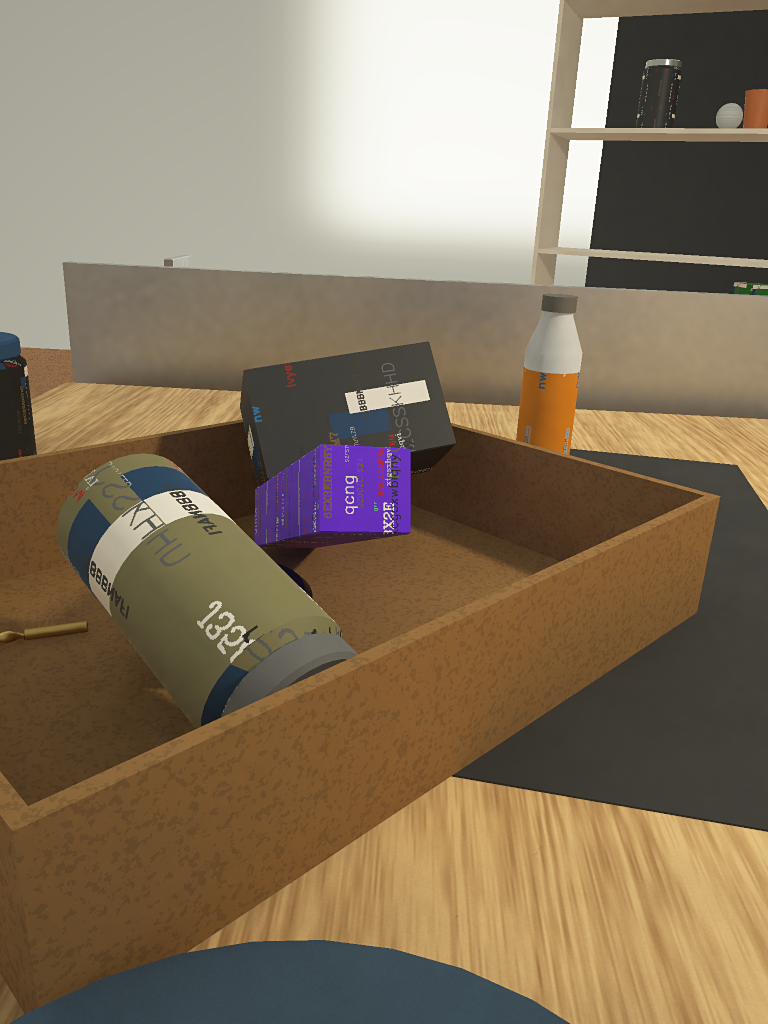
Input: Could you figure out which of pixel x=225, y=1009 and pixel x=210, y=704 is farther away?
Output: Pixel x=210, y=704, by depth.
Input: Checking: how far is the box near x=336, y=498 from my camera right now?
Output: It's about 35.9 cm away.
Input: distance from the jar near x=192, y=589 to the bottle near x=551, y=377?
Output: I'd say 47.7 cm.
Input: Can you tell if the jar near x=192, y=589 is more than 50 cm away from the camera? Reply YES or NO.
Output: NO
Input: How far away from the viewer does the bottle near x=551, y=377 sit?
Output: Approximately 70.4 cm.
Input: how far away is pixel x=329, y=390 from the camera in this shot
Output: Depth: 51.3 cm.
